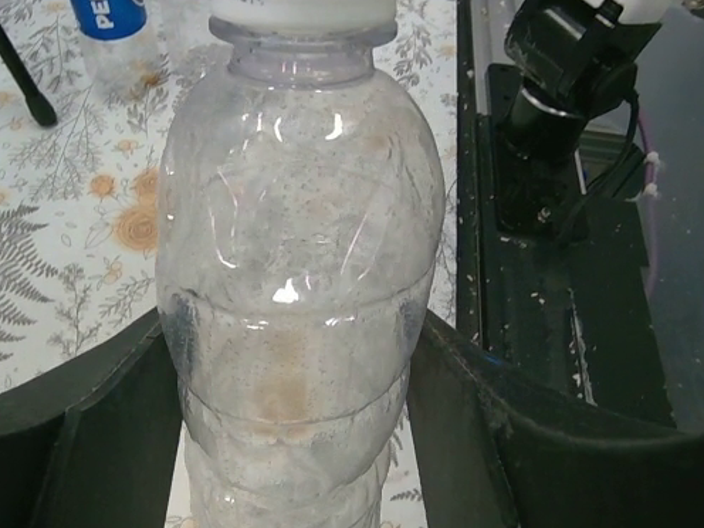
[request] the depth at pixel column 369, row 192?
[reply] Roughly 9.5 cm from the viewpoint.
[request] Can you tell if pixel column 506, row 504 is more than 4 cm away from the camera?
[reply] Yes.
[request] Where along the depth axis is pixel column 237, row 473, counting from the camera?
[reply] Roughly 11.9 cm from the viewpoint.
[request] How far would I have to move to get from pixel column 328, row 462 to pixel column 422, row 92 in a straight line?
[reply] Estimated: 45.6 cm.
